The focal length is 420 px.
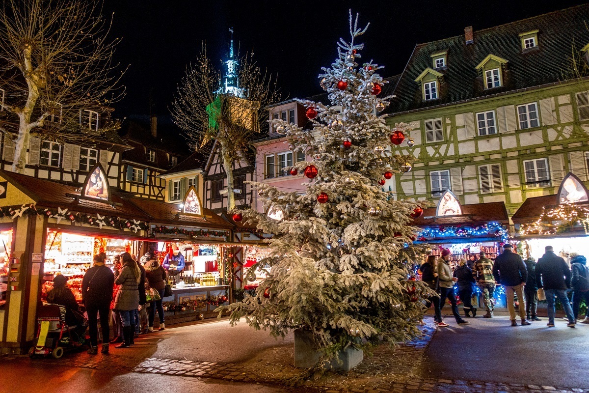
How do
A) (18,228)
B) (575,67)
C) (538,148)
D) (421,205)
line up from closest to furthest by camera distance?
1. (421,205)
2. (18,228)
3. (575,67)
4. (538,148)

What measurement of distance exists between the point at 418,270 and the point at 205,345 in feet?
29.1

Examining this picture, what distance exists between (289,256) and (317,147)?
2084 millimetres

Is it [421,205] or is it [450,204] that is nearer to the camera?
[421,205]

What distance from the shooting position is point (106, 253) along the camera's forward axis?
11828mm

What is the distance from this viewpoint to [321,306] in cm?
597

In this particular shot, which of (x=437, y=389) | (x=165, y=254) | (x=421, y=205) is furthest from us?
(x=165, y=254)

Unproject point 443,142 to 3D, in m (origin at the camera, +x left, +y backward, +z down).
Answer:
(-7.88, -22.22, -2.84)

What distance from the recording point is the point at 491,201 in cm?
2069

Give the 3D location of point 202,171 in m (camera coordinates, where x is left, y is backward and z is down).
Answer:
(6.85, -31.42, -1.89)

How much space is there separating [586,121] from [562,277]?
13187 mm

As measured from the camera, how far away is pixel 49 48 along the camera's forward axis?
1330cm

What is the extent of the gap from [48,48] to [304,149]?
10.6 m

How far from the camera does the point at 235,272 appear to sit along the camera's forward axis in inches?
582

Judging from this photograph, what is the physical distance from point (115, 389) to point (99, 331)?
4.72 metres

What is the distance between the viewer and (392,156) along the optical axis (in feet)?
24.5

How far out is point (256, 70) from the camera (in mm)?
21688

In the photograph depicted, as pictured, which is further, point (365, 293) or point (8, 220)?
point (8, 220)

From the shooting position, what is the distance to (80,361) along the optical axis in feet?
24.0

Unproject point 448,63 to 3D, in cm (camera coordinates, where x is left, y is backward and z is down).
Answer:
(-902, -2455, -779)

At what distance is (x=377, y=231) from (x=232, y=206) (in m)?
15.5

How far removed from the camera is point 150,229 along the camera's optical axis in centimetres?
1191

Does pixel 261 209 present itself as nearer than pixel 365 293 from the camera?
No
